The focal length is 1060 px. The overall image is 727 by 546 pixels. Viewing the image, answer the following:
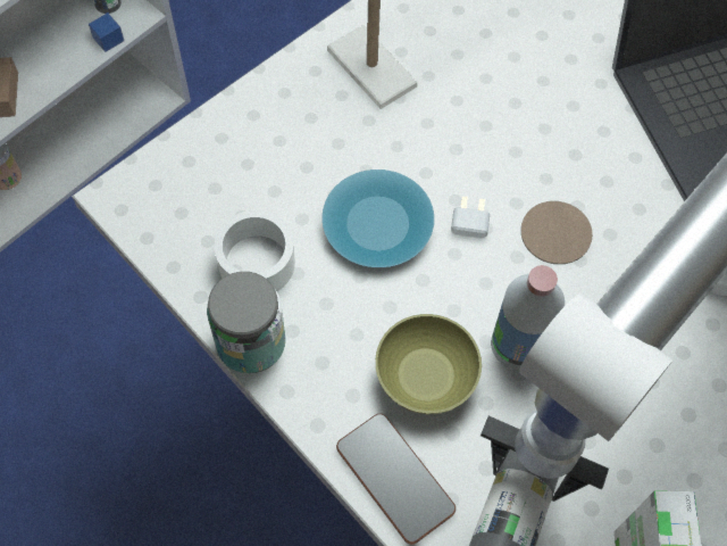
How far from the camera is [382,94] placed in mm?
1410

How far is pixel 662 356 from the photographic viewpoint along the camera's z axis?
2.866ft

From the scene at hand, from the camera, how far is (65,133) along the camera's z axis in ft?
7.829

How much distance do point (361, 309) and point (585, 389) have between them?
46.2 centimetres

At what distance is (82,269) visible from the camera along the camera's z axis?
225.0 centimetres

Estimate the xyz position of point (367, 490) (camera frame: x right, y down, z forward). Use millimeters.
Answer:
(4, 242, 1182)

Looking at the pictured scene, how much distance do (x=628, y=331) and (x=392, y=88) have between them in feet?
2.093

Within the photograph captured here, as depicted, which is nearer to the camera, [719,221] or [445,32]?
[719,221]

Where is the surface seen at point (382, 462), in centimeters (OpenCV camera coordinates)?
(2.1, 21.2, 119.3)

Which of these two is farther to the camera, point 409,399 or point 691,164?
point 691,164

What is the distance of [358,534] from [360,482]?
0.858 m

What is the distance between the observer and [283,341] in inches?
48.69

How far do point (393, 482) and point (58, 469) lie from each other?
1.086 meters

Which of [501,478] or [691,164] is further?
[691,164]

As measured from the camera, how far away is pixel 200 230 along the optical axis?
133.2 centimetres

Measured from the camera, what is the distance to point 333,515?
202.3 cm

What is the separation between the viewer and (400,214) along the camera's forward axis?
4.400 feet

